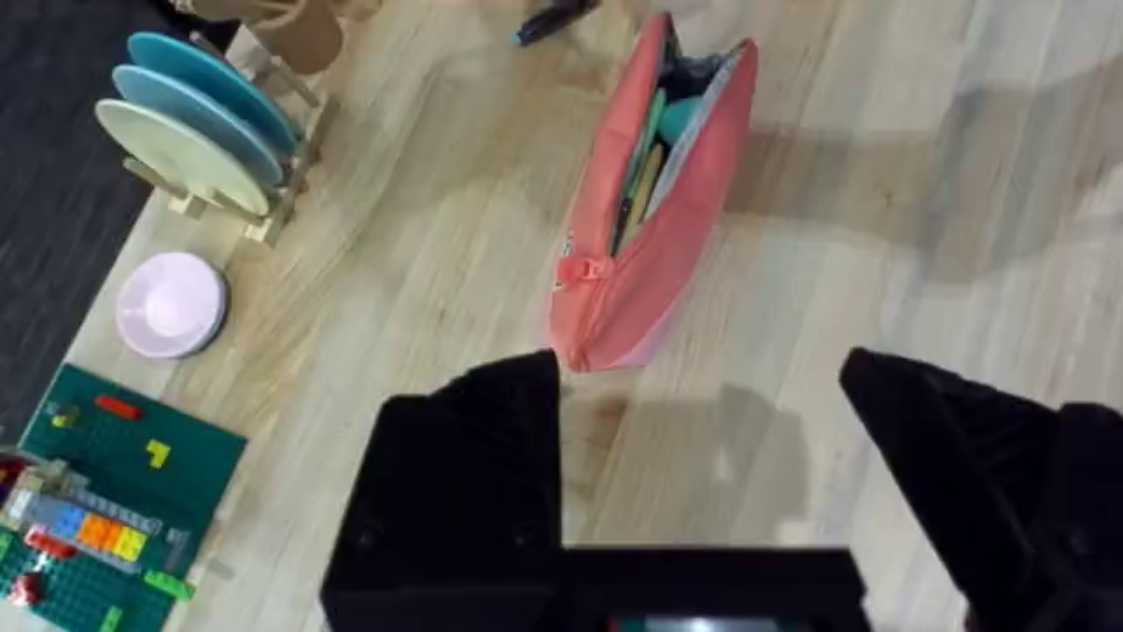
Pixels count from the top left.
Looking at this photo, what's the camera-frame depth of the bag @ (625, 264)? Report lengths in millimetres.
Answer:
Around 359mm.
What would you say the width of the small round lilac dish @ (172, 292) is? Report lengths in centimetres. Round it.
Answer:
Something like 8cm.
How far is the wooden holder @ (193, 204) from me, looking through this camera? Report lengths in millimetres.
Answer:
Around 484mm.
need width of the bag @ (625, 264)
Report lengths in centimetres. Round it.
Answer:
About 8cm across.
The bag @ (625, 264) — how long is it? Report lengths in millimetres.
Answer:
223mm.
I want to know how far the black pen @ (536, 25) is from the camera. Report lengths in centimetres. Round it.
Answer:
It's about 49cm away.
